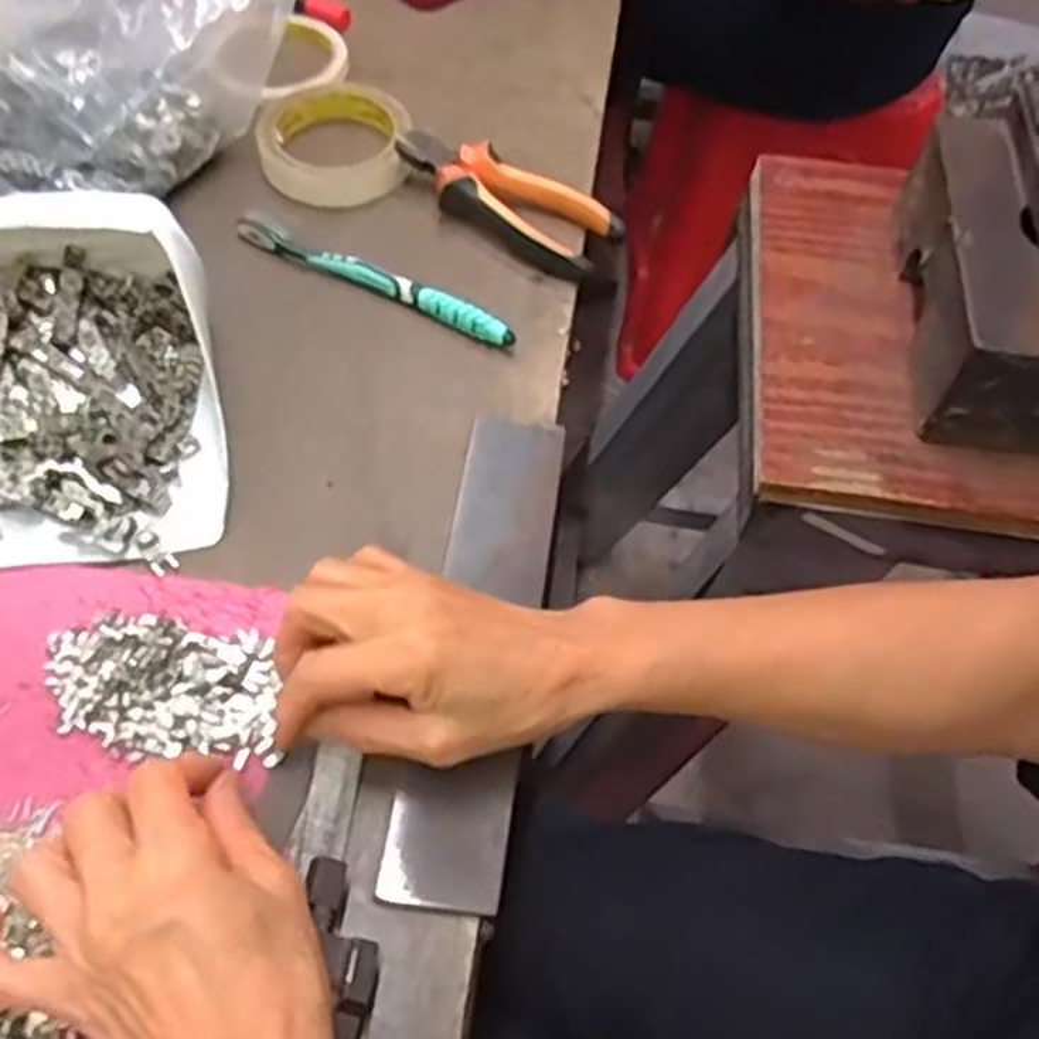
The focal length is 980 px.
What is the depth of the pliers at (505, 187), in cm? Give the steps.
Edge pixels: (405, 132), (616, 240)
Physical size parallel to the image plane ≈ 14.7 cm
Apparent size = sqrt((616 - 405)^2 + (240 - 132)^2) = 237 px
Distance from the camera = focal length * physical size / apparent size = 980 * 14.7 / 237 = 60.8 cm
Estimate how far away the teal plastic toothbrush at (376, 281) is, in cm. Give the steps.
Edge pixels: (236, 221), (516, 340)
Physical size parallel to the image plane ≈ 17.7 cm
Apparent size = sqrt((516 - 236)^2 + (340 - 221)^2) = 304 px
Distance from the camera = focal length * physical size / apparent size = 980 * 17.7 / 304 = 57.1 cm
